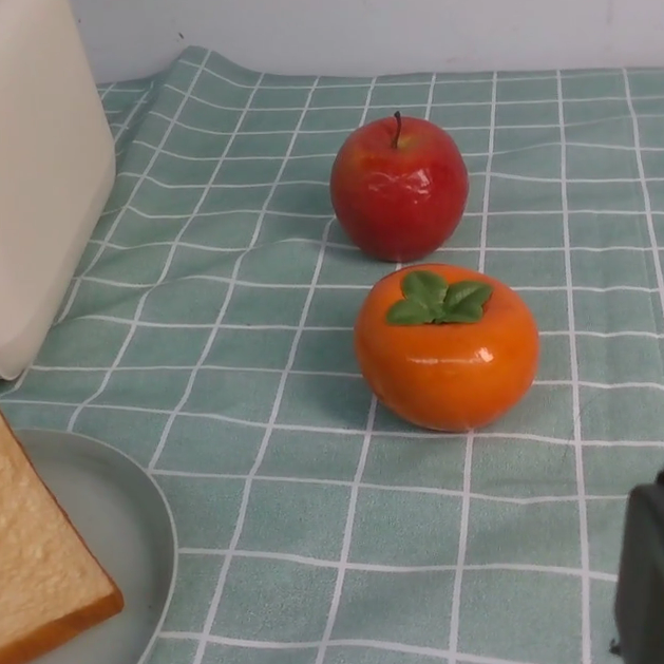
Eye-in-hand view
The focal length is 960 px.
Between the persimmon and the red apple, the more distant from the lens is the red apple.
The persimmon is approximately 83 mm in width.
